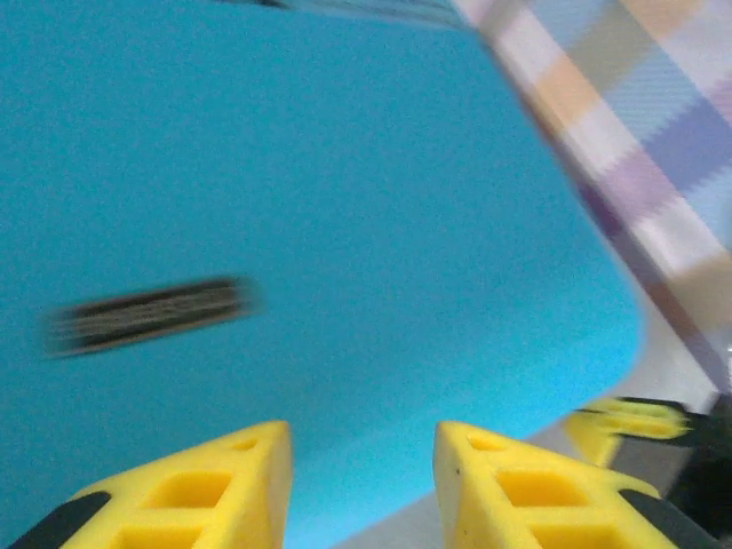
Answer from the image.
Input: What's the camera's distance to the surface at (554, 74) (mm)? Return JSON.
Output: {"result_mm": 673}
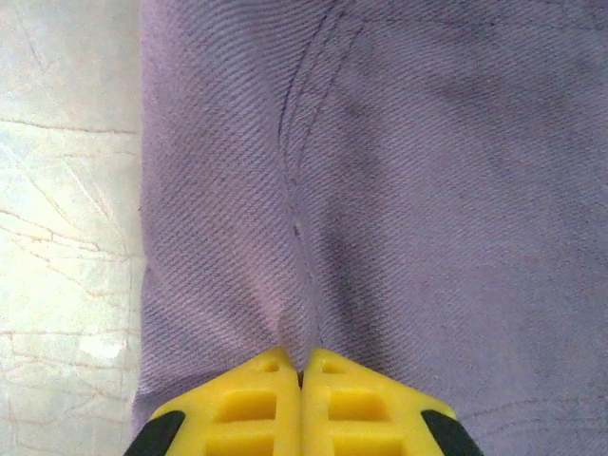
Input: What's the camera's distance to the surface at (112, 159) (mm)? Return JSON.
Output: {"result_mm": 108}
